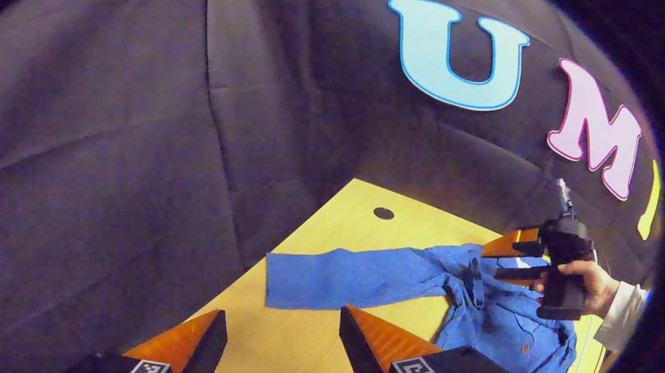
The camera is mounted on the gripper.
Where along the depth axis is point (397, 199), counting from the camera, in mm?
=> Its depth is about 720 millimeters.
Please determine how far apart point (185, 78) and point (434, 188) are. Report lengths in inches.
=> Just about 28.6 inches.
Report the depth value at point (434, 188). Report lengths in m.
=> Estimated at 0.693 meters.
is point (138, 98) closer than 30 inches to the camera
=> Yes
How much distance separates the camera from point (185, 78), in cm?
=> Maybe 49.4 centimeters.
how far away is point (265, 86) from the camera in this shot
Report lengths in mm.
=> Looks like 656 millimeters.
